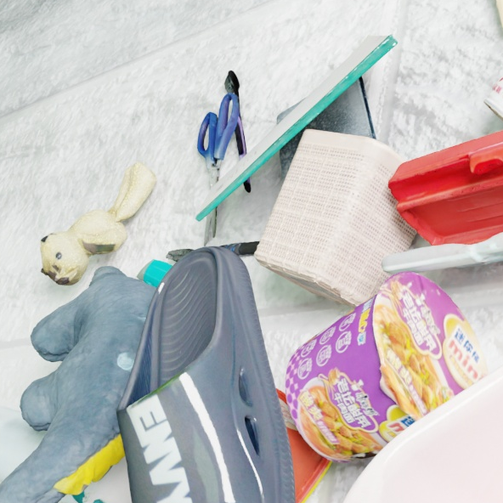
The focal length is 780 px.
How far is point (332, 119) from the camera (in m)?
0.711
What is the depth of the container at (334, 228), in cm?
59.9
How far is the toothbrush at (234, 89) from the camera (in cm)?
81.2
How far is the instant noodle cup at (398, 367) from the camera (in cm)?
50.3
